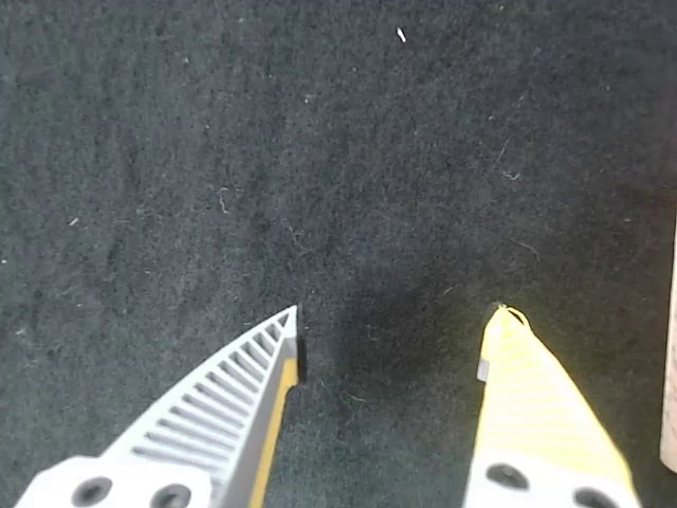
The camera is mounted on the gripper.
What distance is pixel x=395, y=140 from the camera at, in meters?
0.139
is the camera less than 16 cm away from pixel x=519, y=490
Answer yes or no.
yes
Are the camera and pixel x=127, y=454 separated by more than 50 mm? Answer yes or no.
yes
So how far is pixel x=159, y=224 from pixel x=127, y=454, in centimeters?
8.3
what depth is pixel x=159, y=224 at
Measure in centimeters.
14.7
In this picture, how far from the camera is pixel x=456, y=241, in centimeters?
13.7
